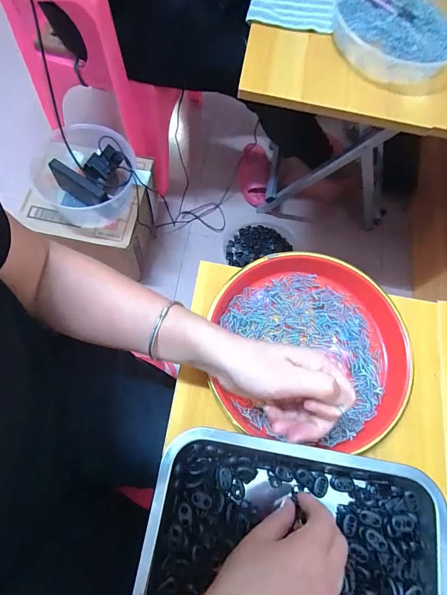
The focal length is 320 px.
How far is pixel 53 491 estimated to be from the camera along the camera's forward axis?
323mm

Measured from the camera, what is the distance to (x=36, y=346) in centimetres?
27.0

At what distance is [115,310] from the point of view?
28.6cm

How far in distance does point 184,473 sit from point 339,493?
16.7 centimetres

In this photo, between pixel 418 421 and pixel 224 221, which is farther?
pixel 224 221

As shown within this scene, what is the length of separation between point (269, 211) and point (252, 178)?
197mm

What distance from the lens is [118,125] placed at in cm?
89.8

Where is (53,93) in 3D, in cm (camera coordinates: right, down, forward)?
(-46.5, -54.3, 89.9)

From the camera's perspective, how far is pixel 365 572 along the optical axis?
0.926 feet

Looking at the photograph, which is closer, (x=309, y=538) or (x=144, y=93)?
(x=309, y=538)

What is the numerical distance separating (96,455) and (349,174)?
43.89 inches

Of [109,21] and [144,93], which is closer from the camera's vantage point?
[109,21]

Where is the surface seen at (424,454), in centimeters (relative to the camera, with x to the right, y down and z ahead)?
(25.2, 20.1, 40.3)

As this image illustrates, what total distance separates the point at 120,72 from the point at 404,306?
0.784 m

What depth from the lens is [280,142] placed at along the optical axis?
105.7 centimetres

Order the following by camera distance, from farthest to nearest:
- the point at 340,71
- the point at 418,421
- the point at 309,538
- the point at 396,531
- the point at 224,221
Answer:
the point at 224,221
the point at 340,71
the point at 418,421
the point at 396,531
the point at 309,538

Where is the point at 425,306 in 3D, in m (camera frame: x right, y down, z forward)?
(0.258, 0.015, 0.429)

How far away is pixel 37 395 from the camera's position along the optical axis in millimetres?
249

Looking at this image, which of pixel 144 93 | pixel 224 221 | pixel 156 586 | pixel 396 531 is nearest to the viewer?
pixel 156 586

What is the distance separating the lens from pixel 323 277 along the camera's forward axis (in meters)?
0.408

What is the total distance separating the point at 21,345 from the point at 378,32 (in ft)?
2.728

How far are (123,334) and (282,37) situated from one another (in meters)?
0.810

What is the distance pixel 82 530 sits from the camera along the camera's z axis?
33.5cm
